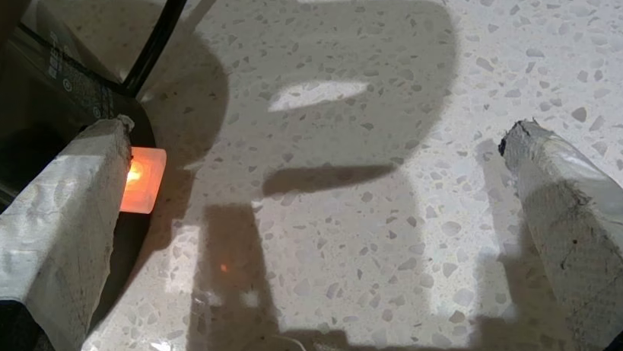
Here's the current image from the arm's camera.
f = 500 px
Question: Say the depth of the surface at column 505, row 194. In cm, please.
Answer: 15.1 centimeters

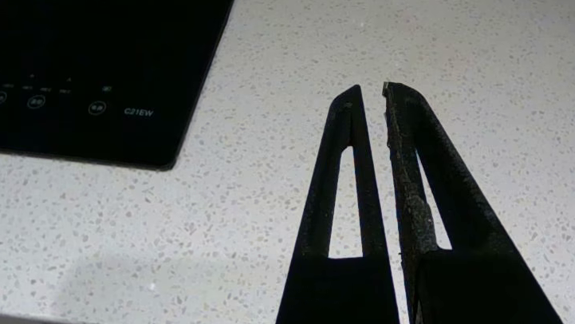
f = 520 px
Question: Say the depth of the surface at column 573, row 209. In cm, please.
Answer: 32.5 centimeters

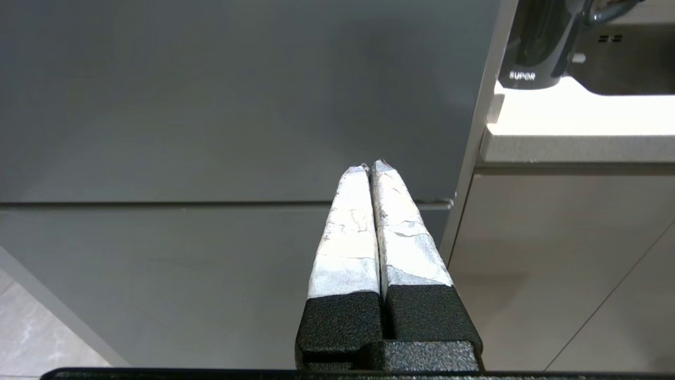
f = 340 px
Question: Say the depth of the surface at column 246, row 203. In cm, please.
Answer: 39.2 centimeters

